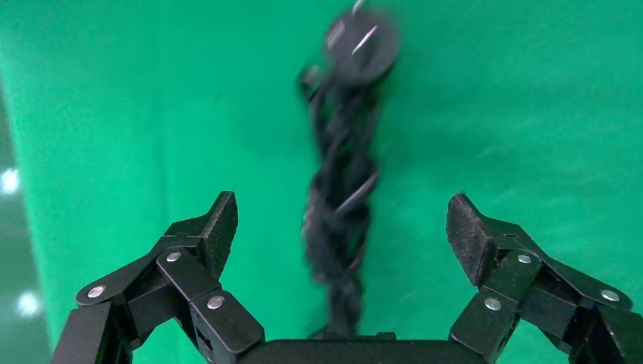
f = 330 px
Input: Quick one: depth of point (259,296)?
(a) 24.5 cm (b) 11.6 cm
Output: (a) 24.5 cm
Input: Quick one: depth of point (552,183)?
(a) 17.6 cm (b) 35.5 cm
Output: (a) 17.6 cm
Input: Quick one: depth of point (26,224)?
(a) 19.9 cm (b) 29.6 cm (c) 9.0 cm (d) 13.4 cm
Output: (b) 29.6 cm
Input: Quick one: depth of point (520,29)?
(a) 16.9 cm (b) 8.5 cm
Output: (a) 16.9 cm
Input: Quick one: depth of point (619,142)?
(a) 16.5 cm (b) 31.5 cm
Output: (a) 16.5 cm
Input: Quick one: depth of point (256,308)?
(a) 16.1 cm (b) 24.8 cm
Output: (b) 24.8 cm
